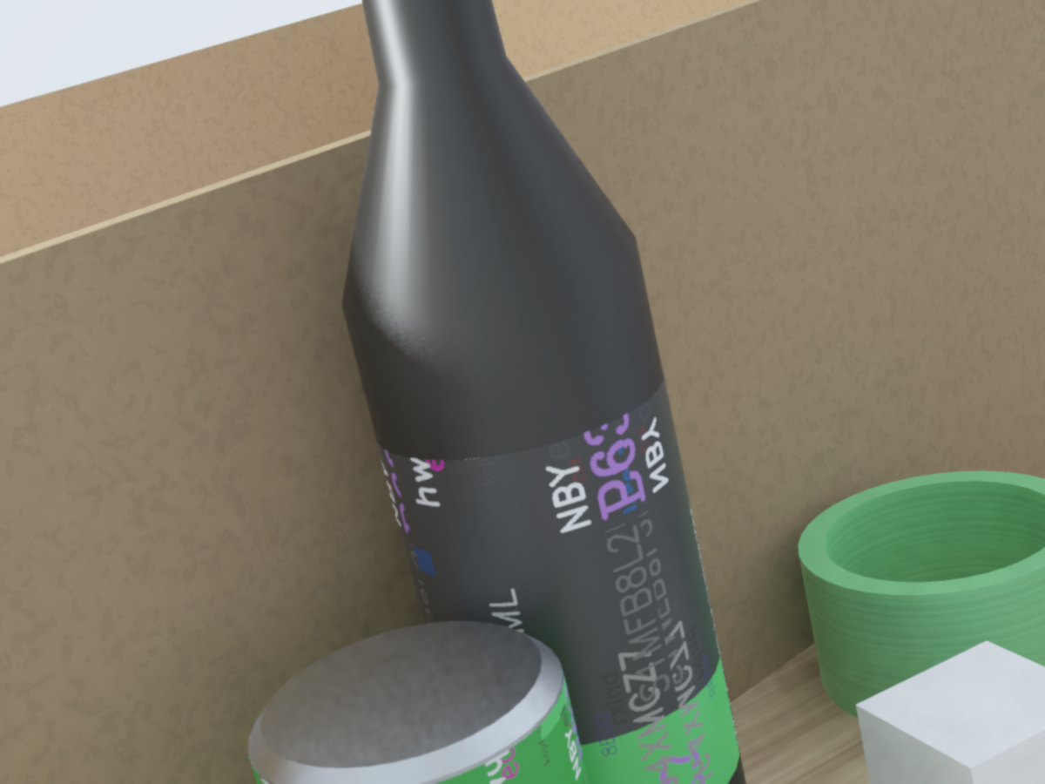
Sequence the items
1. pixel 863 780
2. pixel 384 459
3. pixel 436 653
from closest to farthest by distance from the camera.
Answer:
pixel 436 653, pixel 384 459, pixel 863 780

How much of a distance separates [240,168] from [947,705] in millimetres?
538

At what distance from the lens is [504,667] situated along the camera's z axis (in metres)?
0.393

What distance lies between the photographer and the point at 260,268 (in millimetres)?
442

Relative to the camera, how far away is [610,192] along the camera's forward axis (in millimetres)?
520

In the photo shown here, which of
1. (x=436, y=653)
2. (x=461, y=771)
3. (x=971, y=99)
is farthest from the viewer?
(x=971, y=99)

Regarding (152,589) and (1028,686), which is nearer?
(152,589)

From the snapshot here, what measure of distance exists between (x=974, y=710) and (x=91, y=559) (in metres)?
0.230

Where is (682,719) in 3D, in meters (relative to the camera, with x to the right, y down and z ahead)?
(0.041, 0.084, 0.441)

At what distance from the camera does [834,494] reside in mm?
605

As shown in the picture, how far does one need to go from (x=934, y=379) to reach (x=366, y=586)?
0.262 m

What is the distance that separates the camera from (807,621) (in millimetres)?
601

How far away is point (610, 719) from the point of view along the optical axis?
431 mm

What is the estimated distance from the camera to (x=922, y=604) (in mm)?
518

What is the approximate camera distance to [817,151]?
22.88 inches

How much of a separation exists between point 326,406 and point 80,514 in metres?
0.075

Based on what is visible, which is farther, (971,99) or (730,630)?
(971,99)

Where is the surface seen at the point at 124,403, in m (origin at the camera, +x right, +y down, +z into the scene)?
(-0.097, 0.003, 0.420)

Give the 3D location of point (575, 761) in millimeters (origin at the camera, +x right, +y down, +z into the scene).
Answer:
(12, 84, 390)

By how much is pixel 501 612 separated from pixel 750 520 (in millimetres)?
173

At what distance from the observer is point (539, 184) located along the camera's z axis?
0.405 metres

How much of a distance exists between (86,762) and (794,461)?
269mm
